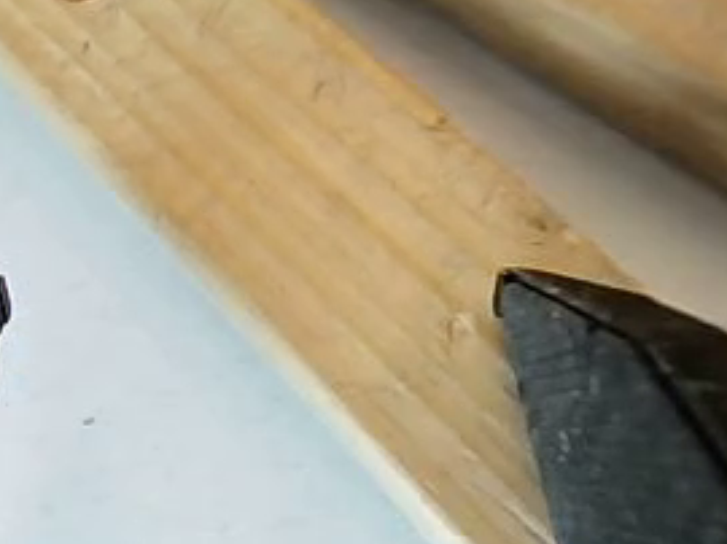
(1) Relative to the camera, is the point at (696, 451) nearer than the point at (214, 33)? (yes/no)
Solution: Yes.
(2) Kindly provide the distance between the outer leg at pixel (230, 122) and the point at (537, 464). [cm]
Solution: 5.8 cm.
(3) Say the depth of the outer leg at pixel (230, 122). [cm]
Solution: 11.1 cm.
